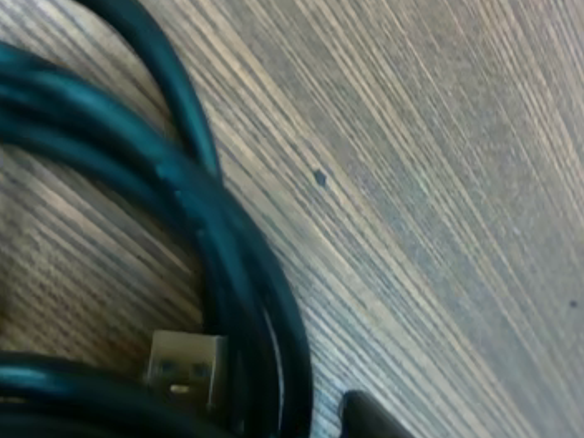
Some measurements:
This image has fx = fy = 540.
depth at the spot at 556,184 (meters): 0.175
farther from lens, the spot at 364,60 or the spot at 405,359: spot at 405,359
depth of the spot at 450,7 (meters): 0.138
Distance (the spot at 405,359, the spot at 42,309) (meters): 0.095
